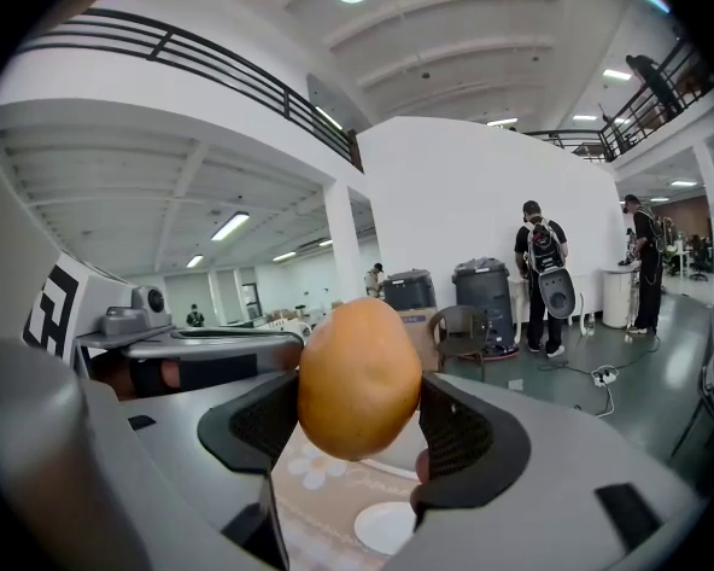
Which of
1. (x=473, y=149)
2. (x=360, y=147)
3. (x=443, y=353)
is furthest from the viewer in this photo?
(x=360, y=147)

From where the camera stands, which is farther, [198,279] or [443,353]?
[198,279]

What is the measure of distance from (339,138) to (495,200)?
2.423 m

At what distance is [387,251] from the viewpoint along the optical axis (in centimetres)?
262.1

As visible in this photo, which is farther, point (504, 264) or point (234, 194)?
point (234, 194)

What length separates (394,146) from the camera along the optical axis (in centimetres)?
231.4

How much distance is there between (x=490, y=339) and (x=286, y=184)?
302.2 cm

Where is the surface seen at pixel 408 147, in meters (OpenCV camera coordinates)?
(0.751, -1.999, 2.228)

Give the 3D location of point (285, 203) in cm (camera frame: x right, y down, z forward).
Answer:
(-116.0, -133.3, 268.4)

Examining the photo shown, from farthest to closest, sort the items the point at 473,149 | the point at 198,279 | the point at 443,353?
1. the point at 198,279
2. the point at 473,149
3. the point at 443,353

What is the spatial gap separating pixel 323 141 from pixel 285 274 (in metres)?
4.985

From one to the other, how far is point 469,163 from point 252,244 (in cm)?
475.2

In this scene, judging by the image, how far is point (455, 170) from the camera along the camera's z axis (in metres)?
2.002

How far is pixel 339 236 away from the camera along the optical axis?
1953 mm

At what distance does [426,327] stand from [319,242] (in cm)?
417.3

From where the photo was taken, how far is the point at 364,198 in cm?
259.3

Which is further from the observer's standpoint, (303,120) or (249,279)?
(249,279)

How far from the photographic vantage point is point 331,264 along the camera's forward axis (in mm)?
5619

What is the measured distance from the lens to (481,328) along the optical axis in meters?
1.544

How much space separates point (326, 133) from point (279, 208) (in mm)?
1401

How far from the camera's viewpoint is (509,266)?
1.876 meters

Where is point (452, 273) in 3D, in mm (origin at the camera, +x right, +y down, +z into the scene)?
(1253, -157, 2222)

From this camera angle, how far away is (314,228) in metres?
4.212
